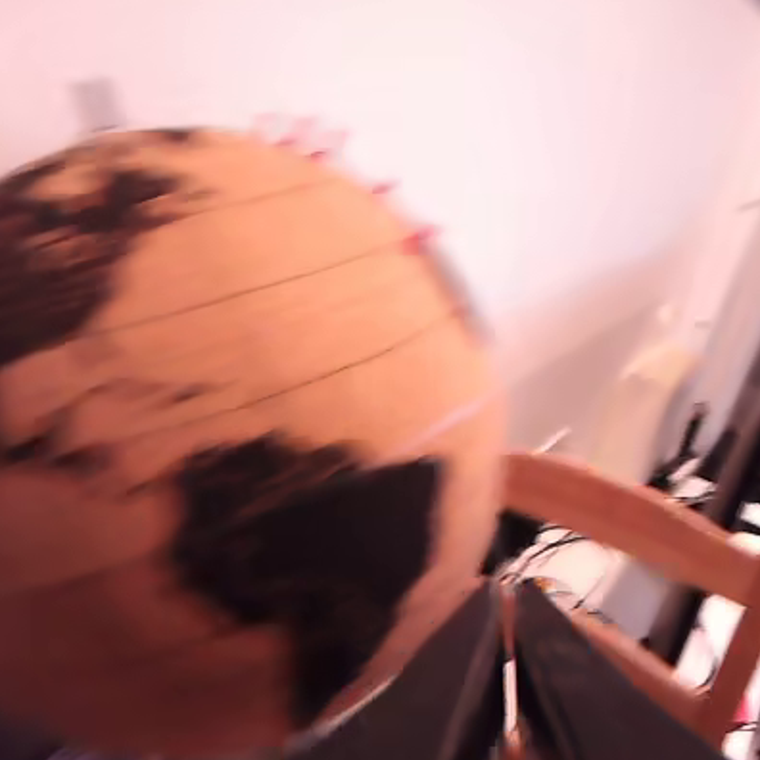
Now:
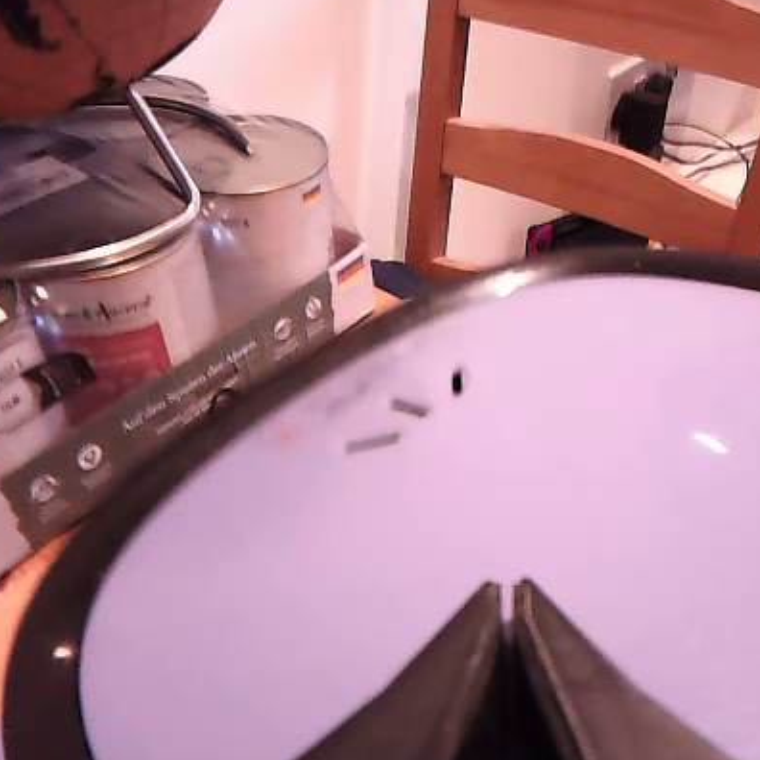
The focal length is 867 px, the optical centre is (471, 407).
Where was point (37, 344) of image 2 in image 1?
out of view
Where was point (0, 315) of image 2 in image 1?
out of view
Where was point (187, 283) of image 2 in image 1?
out of view
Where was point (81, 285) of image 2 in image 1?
out of view
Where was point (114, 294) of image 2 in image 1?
out of view
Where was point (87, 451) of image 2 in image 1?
out of view
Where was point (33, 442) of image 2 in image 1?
out of view
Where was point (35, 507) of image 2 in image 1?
out of view
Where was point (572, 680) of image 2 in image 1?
on the gripper
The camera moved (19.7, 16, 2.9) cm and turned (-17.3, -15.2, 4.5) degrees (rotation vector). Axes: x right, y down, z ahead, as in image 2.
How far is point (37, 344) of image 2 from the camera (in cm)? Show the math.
Same point in image 1: out of view, so can't triangulate
Depth by eye ≈ 40.2 cm
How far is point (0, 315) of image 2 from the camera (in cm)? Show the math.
Same point in image 1: out of view, so can't triangulate
Depth by eye ≈ 39.2 cm
